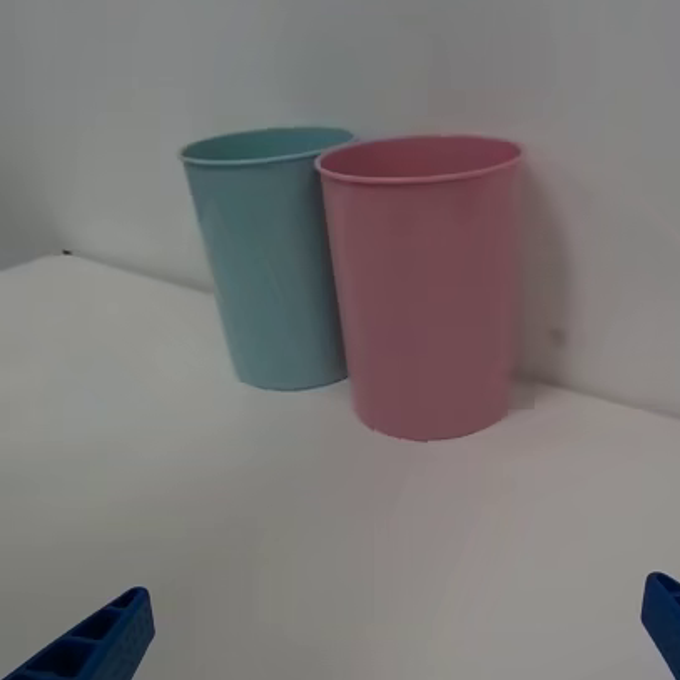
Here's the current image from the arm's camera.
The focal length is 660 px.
Question: Would the pink bin at <425, 254> make it through a 0.22 metres-wide passage?
Answer: Yes

Question: If I drew a straight line from the light blue bin at <259, 214> to the pink bin at <425, 254>, how long would it be? Answer in a sentence.
Answer: In the real scene, the light blue bin at <259, 214> and the pink bin at <425, 254> are separated by 0.171 metres, point to point.

Question: closer to camera: the pink bin at <425, 254> or the light blue bin at <259, 214>? Answer in a sentence.
Answer: From the camera's viewpoint, the closer of the pink bin at <425, 254> and the light blue bin at <259, 214> is the pink bin.

Question: If you measured the pink bin at <425, 254> with a tape, what would you get along its longest side? Answer in a sentence.
Answer: Lengthwise, the pink bin at <425, 254> comes in at around 0.262 metres.

